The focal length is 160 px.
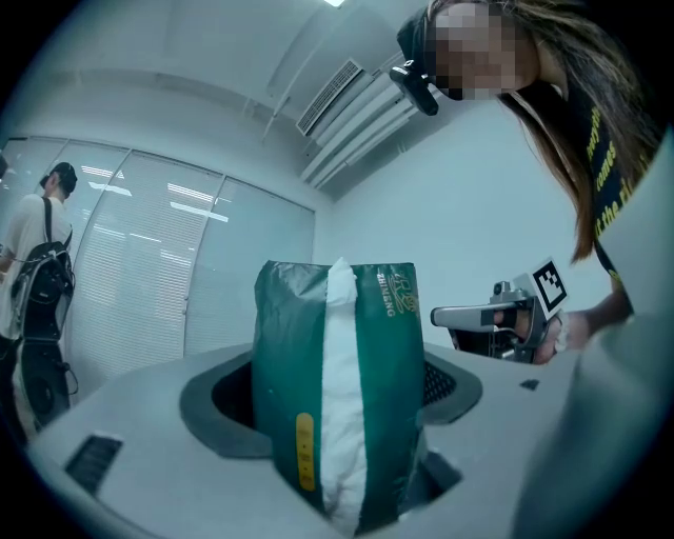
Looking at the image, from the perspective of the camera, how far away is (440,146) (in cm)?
114.1

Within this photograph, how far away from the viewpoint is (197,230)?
1.04m

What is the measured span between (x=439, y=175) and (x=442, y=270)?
84.1cm

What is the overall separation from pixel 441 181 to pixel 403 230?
1.770ft

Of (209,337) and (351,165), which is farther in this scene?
(351,165)

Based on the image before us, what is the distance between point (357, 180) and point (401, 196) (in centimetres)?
79.6

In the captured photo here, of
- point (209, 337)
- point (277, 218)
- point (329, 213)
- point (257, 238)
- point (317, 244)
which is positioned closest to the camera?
point (209, 337)

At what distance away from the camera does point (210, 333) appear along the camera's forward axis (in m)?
0.97

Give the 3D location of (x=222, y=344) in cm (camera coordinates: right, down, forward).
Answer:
(-89.5, 60.8, 100.7)

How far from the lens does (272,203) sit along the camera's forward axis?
1575 millimetres

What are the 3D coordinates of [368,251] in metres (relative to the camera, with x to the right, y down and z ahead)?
(0.297, -0.157, 1.531)

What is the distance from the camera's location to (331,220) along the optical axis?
82.54 inches

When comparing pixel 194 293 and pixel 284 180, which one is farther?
pixel 284 180

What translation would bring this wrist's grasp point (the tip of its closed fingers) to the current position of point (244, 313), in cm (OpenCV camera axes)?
(-78.3, 33.3, 108.1)

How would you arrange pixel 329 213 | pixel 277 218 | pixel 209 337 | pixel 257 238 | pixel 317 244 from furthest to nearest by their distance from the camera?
pixel 329 213 → pixel 317 244 → pixel 277 218 → pixel 257 238 → pixel 209 337

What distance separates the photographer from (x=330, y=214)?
6.913 feet

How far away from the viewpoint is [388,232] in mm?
1410

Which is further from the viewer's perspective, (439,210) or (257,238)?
(257,238)

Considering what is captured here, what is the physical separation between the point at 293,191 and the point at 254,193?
1.607 feet

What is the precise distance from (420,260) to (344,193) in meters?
1.43

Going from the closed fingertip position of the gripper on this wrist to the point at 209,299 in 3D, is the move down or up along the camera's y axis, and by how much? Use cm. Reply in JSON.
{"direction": "down", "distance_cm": 19.9}

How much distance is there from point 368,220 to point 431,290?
0.95 meters

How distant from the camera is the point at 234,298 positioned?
3.808 feet

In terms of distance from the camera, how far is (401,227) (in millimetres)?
1314

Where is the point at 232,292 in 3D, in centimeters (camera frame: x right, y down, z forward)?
(-86.7, 20.7, 116.0)

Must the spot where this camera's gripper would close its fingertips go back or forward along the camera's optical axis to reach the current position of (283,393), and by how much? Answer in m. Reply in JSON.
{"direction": "back", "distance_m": 0.052}

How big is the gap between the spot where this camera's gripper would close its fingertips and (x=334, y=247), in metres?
1.83
